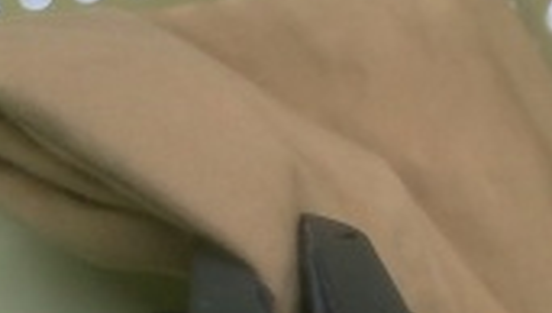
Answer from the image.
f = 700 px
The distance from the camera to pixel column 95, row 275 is 0.176 metres.
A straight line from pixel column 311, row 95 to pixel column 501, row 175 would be 0.054 metres long.
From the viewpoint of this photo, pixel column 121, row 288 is 0.175 metres away.
